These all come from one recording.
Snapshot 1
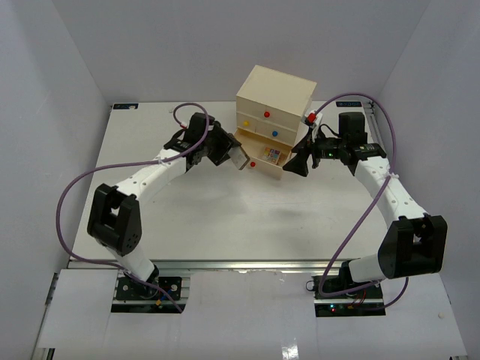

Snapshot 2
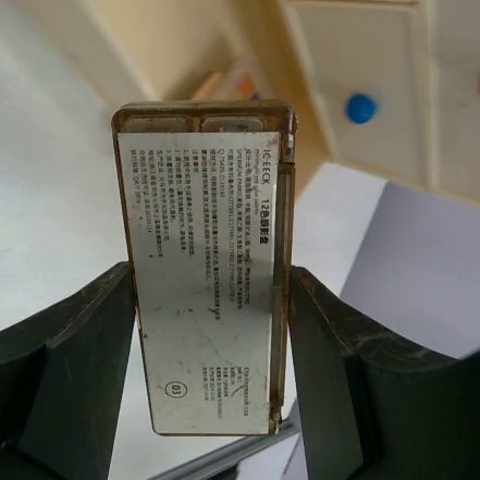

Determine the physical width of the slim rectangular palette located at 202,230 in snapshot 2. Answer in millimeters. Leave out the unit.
49
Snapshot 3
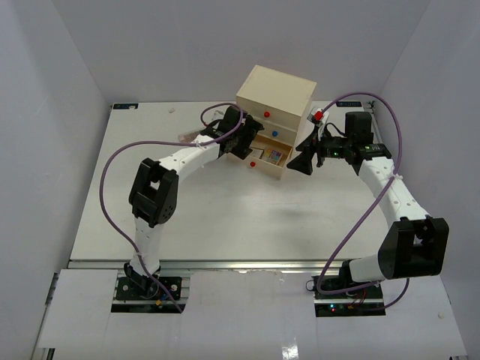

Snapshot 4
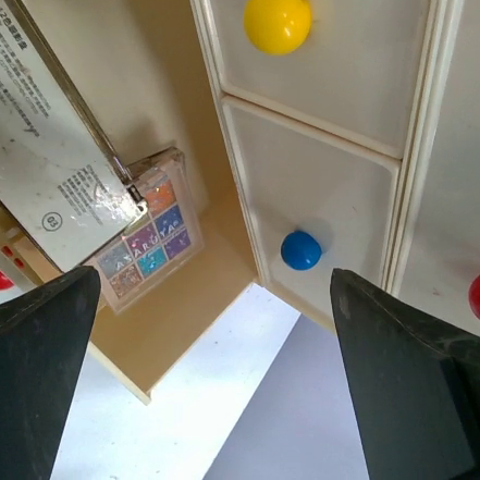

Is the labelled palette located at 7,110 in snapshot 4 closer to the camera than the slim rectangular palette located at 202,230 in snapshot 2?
No.
